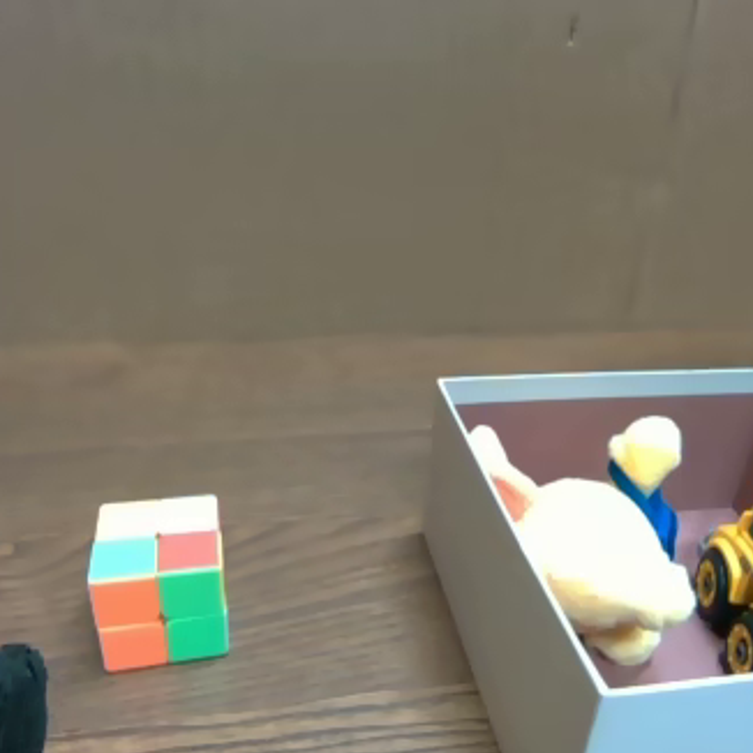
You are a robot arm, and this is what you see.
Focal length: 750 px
Before approaching the box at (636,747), how far must I move horizontally and vertically to be lined up in centimeters? No need to be exact. Write numbers in words.
right: six centimetres; down: eleven centimetres
What's the camera's distance to the box in centimeters? No need to be exact. Write numbers in words.
twenty-two centimetres
